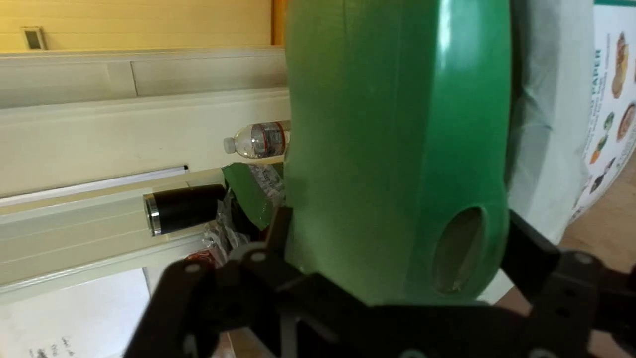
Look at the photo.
**farther from camera: point (22, 27) than point (420, 340)? Answer yes or no.**
yes

**Could you estimate how much farther point (269, 87) is from the camera than point (114, 157)? A rough figure will do. Reply in plain English.**
The gap is 33 centimetres.

**What's the front-to-back distance from point (170, 302) to point (48, 39), relative to the camera? A rough figure will do. Reply in plain English.**
About 219 centimetres.

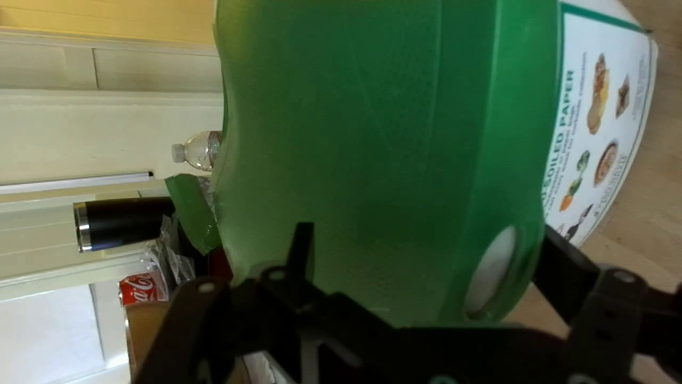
**farther from camera: point (205, 234) than point (658, 234)? Answer yes or no.**
yes

**Could you estimate how much farther point (53, 141) is from the camera than point (316, 341)? A rough figure will do. Reply in plain English.**
The gap is 149 centimetres.

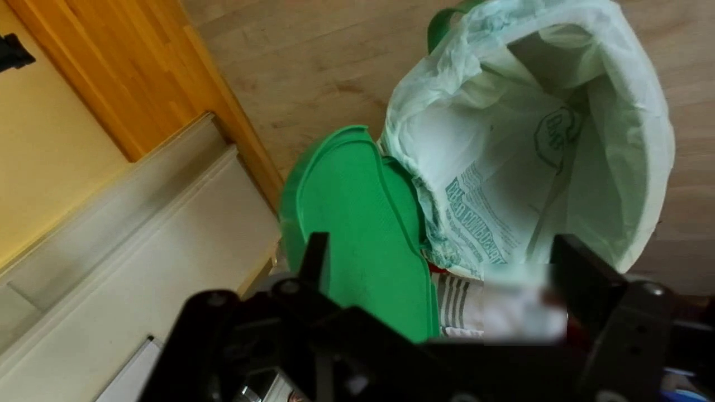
**farther from camera: the lid located at (358, 224) than point (198, 159)? Answer yes or no.**
no

